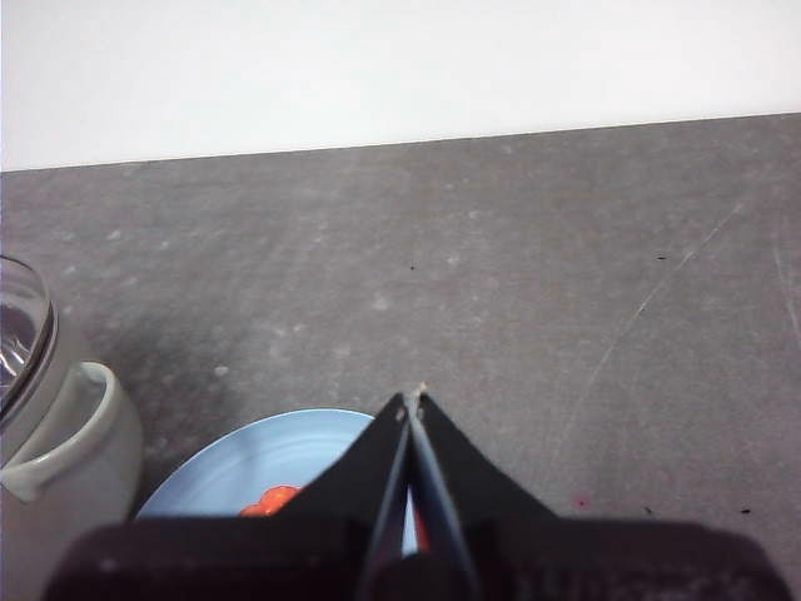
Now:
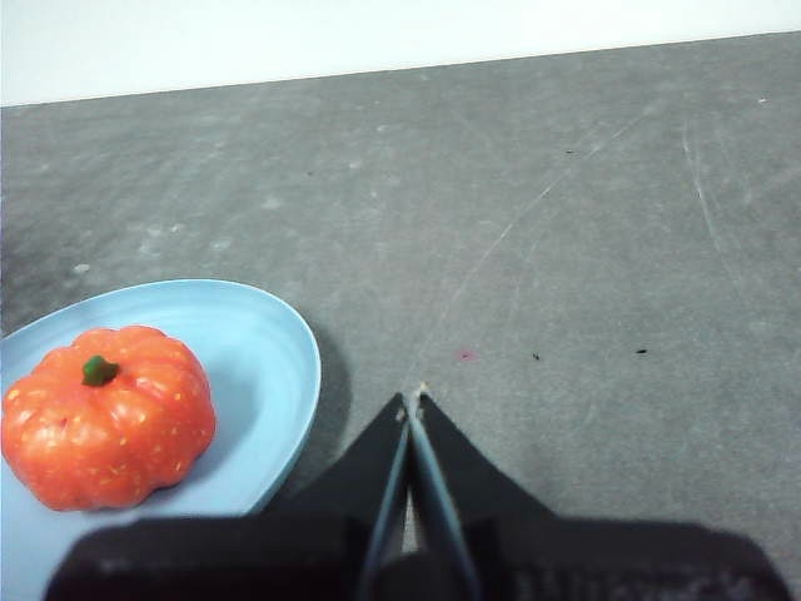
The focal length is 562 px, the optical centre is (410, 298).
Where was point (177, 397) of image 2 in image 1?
hidden
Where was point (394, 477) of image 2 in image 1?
on the gripper
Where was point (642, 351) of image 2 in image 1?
[747, 510]
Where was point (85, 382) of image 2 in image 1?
hidden
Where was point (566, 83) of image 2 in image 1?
[652, 165]
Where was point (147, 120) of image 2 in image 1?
[250, 191]
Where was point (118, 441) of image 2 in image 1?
out of view
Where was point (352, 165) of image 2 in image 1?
[450, 261]
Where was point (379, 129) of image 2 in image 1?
[471, 216]
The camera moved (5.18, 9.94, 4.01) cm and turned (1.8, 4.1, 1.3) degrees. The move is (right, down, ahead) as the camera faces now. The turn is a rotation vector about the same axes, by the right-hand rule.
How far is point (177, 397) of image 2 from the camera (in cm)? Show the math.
In image 1: hidden, so can't triangulate
Depth ≈ 22.9 cm
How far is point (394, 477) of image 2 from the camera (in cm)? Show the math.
In image 1: it moves with the camera, so can't triangulate
Depth ≈ 9.7 cm
